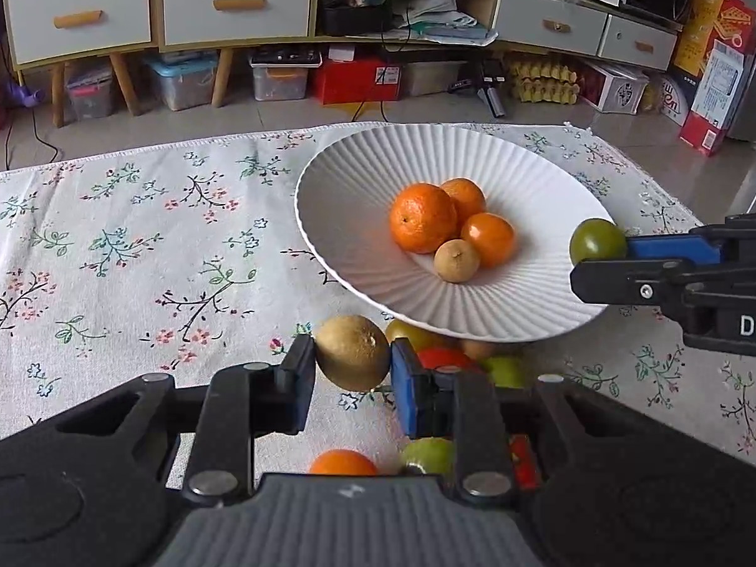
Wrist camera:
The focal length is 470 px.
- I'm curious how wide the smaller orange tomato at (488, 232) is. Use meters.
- 0.035 m
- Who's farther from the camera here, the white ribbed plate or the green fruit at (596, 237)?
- The white ribbed plate
